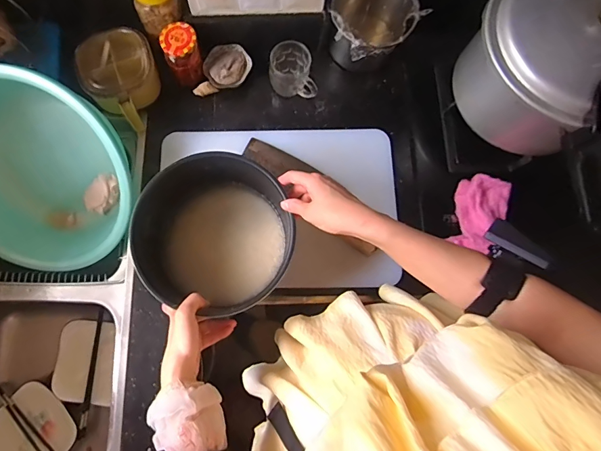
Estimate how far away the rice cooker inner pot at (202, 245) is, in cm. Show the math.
Edges: (212, 151), (212, 319)
Actual span ≈ 26.7 cm
Span in the image = 319 − 151 = 168 px
Focal length ≈ 390 px
Distance = focal length × actual span ÷ span in the image = 390 × 26.7 ÷ 168 = 62.0 cm
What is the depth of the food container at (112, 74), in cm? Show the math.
Edges: (135, 30), (136, 132)
Actual span ≈ 19.6 cm
Span in the image = √((136 − 135)² + (132 − 30)²) = 102 px
Distance = focal length × actual span ÷ span in the image = 390 × 19.6 ÷ 102 = 74.9 cm
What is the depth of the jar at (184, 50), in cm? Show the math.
Edges: (170, 23), (196, 86)
Actual span ≈ 12.8 cm
Span in the image = √((196 − 170)² + (86 − 23)²) = 68 px
Distance = focal length × actual span ÷ span in the image = 390 × 12.8 ÷ 68 = 73.4 cm
